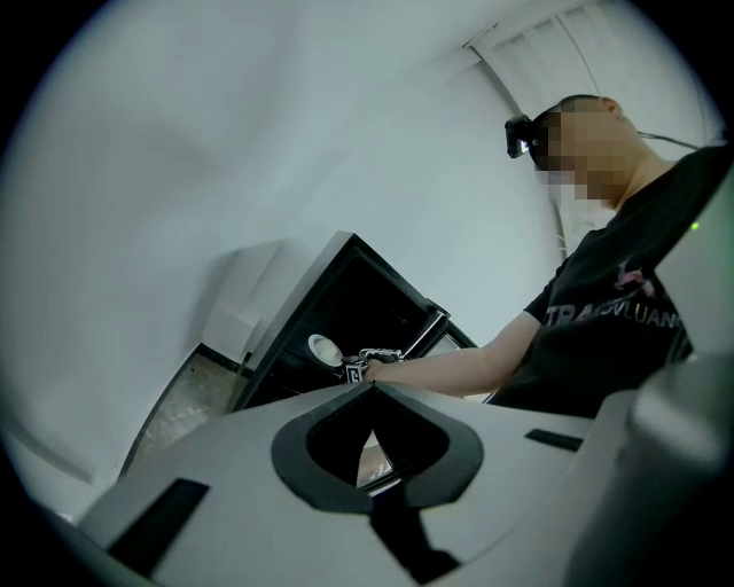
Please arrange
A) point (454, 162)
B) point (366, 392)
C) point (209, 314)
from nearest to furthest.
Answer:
point (366, 392)
point (209, 314)
point (454, 162)

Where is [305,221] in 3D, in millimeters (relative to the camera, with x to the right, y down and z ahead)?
(-265, -313, 689)

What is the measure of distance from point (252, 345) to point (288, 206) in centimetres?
63.5

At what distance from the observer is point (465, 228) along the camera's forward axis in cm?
96.0

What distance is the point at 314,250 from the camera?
2.432ft

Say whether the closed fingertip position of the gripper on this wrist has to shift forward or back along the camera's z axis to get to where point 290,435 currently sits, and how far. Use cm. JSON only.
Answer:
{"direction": "back", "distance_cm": 6.0}

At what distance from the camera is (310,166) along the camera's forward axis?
61.7cm

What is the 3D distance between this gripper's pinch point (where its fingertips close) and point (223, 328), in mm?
812

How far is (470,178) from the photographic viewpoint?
0.866m

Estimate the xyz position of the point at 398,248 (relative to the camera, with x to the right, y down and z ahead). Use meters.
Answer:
(0.161, -0.240, 0.870)

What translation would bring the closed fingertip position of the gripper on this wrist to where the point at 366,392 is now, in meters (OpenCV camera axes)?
(-0.009, 0.003, -0.019)

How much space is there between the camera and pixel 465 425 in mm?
51

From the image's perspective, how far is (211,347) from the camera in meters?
0.608

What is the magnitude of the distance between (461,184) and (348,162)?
2.257 ft

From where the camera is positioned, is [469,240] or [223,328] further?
[469,240]

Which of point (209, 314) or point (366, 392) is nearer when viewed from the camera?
point (366, 392)

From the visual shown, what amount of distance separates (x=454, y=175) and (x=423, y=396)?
116.9 centimetres

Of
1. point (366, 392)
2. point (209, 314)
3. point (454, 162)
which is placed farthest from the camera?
point (454, 162)

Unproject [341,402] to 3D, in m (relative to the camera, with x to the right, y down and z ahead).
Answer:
(-0.013, 0.053, 0.075)

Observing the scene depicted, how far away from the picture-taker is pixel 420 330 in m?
0.497

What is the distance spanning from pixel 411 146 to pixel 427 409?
1.065 m

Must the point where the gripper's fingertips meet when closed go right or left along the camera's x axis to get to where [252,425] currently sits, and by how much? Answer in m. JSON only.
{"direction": "left", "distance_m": 0.054}

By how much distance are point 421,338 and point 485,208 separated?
1067 millimetres

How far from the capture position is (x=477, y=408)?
0.202ft

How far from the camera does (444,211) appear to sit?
0.884 meters

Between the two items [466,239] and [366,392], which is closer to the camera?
[366,392]
